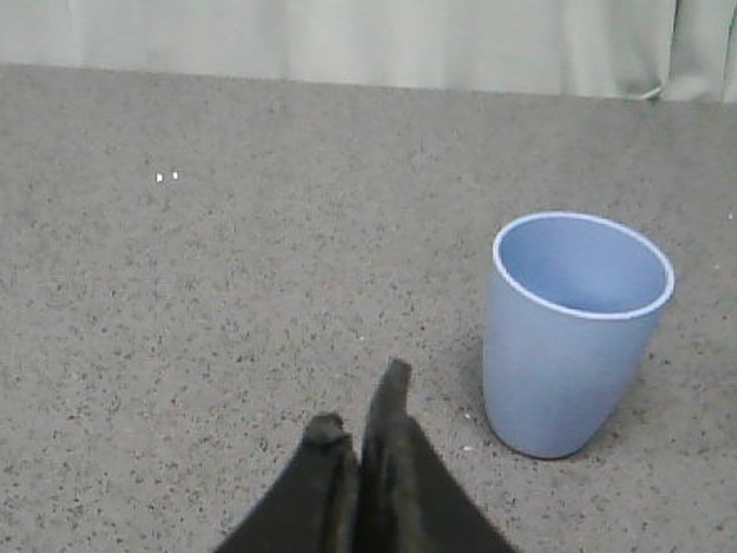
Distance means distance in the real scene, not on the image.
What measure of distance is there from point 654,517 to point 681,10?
0.491 m

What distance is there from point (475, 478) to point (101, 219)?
0.310 meters

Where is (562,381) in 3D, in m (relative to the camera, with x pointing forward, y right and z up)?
(0.359, 0.085, -0.046)

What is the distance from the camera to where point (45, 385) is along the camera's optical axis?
0.428 m

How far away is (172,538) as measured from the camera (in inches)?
14.10

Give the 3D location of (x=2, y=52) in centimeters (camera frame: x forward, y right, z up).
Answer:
(72.9, -32.1, 19.6)

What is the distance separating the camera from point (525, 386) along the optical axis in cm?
37.0

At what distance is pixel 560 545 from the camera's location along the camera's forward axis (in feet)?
1.207

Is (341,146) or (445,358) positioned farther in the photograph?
(341,146)

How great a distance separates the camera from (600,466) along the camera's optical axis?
1.331 ft

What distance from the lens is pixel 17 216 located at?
54.7 centimetres

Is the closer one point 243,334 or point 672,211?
point 243,334

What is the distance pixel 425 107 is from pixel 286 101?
12.1 centimetres

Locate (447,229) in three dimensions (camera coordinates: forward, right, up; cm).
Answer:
(56.7, 5.4, 3.2)

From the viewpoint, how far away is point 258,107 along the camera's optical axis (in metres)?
0.700

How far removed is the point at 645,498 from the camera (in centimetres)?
39.1

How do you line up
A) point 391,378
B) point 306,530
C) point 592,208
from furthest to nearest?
point 592,208 > point 391,378 > point 306,530

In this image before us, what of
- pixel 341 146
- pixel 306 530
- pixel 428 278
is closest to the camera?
pixel 306 530

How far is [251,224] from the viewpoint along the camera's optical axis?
1.826ft

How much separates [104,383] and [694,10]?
0.575 m

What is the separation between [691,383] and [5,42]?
0.621 meters

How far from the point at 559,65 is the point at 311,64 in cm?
22.2

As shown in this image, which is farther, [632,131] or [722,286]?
[632,131]
